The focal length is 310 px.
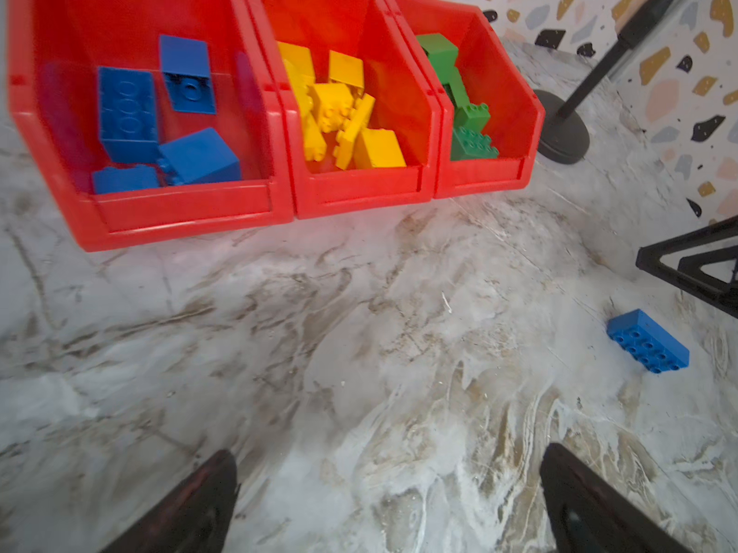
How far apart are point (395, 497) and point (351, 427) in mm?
50

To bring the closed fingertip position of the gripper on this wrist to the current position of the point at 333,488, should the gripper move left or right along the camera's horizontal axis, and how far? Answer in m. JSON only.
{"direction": "left", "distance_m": 0.027}

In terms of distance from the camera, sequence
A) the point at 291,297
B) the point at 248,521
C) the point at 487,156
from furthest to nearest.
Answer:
the point at 487,156 → the point at 291,297 → the point at 248,521

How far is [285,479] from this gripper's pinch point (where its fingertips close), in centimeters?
12.2

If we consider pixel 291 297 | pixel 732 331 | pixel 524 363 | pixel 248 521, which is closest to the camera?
pixel 248 521

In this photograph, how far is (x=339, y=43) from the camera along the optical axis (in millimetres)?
311

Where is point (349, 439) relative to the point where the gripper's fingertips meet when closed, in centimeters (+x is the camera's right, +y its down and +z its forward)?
(-1.7, 4.6, 11.0)

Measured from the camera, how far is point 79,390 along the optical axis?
0.179 metres

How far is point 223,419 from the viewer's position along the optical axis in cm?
19.0

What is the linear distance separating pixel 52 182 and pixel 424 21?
32.6 cm

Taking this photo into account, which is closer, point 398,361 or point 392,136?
point 398,361

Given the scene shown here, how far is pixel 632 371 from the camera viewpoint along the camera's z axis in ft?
0.958

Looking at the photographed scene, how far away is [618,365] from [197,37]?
47.0 cm

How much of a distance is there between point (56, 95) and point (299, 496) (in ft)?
0.819

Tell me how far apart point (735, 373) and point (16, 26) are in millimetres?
664

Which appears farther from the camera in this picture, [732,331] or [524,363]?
[732,331]

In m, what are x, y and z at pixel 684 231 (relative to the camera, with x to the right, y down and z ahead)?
(0.459, -0.061, 0.426)

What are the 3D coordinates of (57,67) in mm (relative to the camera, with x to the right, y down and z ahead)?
(-178, -112, 196)

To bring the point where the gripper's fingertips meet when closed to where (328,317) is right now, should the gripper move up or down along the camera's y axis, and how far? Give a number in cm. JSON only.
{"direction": "up", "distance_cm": 2.6}

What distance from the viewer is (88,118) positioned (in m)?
0.223

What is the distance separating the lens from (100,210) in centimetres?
18.1

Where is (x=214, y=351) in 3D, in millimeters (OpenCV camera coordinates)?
(-99, 46, 204)

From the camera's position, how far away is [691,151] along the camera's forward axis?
515 millimetres

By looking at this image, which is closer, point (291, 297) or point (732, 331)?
point (291, 297)

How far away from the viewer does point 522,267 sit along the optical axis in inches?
12.13

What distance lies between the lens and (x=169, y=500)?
0.242 ft

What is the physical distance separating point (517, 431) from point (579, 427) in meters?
0.065
